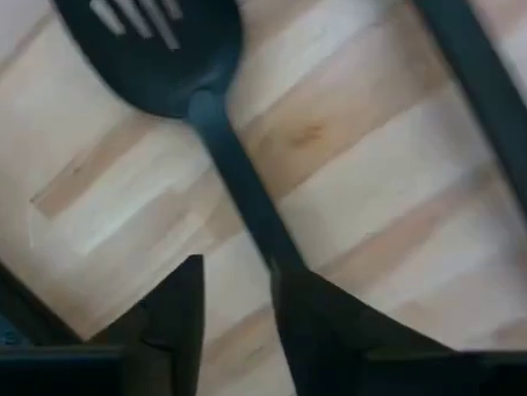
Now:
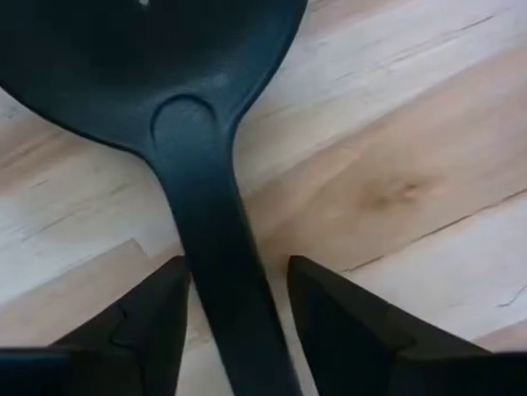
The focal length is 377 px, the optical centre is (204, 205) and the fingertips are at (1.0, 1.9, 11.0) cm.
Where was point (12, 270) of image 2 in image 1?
[112, 214]
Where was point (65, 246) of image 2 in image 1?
[136, 196]
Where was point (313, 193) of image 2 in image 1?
[261, 139]
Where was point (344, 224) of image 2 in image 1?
[282, 156]
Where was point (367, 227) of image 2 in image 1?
[295, 155]
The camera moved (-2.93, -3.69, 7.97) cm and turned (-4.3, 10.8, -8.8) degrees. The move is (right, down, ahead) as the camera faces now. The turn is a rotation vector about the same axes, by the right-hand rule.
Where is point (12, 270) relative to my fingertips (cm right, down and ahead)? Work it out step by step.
Match in image 1: (112, 214)
Lens distortion: small
Corrected for the turn = (112, 214) rotated by (4.3, -10.8, 8.8) degrees = (34, 164)
Parallax in y = 164 - 270 = -106 px
Pixels from centre = 164 - 205 = -41 px
Depth = (focal length × move down - pixels from centre × move ahead) / parallax = (377 × (-3.69) - (-41) × 7.97) / (-106) = (-1391.13 - (-326.77)) / (-106) = -1064.36 / (-106) = 10.0 cm
Right of the camera = (x - centre x) × depth / focal length = (12 - 204) × 10.0 / 377 = -5.1 cm
Down from the camera = (y - centre y) × depth / focal length = (270 - 205) × 10.0 / 377 = 1.7 cm
From the fingertips = (right, down, depth) - fingertips = (-5.1, 1.7, 10.0) - (1.0, 1.9, 11.0) = (-6.1, -0.2, -1.0) cm
If I closed now, would that point be between the fingertips? no
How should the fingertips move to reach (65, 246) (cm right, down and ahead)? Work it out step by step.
Match in image 1: (136, 196)
Lens distortion: small
Corrected for the turn = (136, 196) rotated by (4.3, -10.8, 8.8) degrees = (63, 150)
Parallax in y = 150 - 246 = -96 px
Pixels from centre = 150 - 205 = -55 px
Depth = (focal length × move down - pixels from centre × move ahead) / parallax = (377 × (-3.69) - (-55) × 7.97) / (-96) = (-1391.13 - (-438.35)) / (-96) = -952.78 / (-96) = 9.9 cm
Right of the camera = (x - centre x) × depth / focal length = (65 - 204) × 9.9 / 377 = -3.7 cm
Down from the camera = (y - centre y) × depth / focal length = (246 - 205) × 9.9 / 377 = 1.1 cm
From the fingertips = (right, down, depth) - fingertips = (-3.7, 1.1, 9.9) - (1.0, 1.9, 11.0) = (-4.7, -0.8, -1.1) cm
If I closed now, would that point be between the fingertips? maybe
